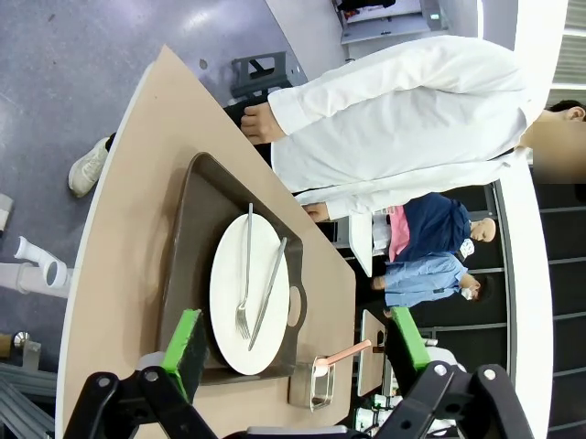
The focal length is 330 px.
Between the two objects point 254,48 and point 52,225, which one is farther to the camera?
point 254,48

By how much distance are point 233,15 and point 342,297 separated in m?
2.289

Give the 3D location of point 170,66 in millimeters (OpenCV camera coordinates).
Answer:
(-161, -209, 386)

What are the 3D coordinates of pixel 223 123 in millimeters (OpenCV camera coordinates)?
(-108, -161, 503)

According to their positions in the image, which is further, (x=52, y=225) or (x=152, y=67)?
(x=52, y=225)

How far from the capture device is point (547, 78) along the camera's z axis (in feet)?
9.394

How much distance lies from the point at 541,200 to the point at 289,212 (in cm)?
515.2

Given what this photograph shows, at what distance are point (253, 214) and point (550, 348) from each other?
4.630 m

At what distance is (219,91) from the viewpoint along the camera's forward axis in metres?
2.016

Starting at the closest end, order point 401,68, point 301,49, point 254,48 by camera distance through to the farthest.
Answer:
1. point 401,68
2. point 254,48
3. point 301,49

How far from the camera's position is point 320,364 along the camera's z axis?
0.701 meters

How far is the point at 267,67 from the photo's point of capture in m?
2.481

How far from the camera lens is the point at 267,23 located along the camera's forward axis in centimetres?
285.7

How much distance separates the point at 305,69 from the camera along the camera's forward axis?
3.878 metres

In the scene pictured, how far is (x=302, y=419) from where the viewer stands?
2.336 feet

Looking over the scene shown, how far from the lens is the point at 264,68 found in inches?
96.76

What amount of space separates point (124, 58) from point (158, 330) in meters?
1.419
